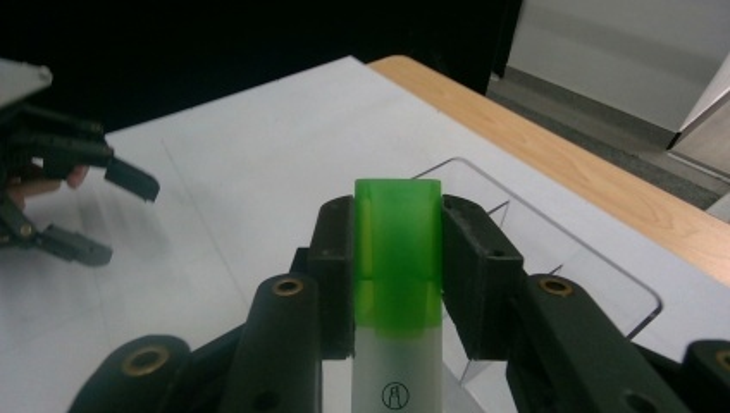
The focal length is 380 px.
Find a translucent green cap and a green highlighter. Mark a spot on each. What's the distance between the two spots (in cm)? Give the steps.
Translucent green cap: at (396, 202), depth ≈ 8.4 cm
Green highlighter: at (396, 362), depth ≈ 7.4 cm
Offset in the image plane ≈ 3.2 cm
Depth offset = 8.4 − 7.4 = 1.0 cm
Distance = √(offset in the image plane² + depth offset²) = √(3.2² + 1.0²) = 3.4 cm
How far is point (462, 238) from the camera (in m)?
0.075
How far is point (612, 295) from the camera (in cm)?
18.6
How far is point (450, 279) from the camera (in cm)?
8.0
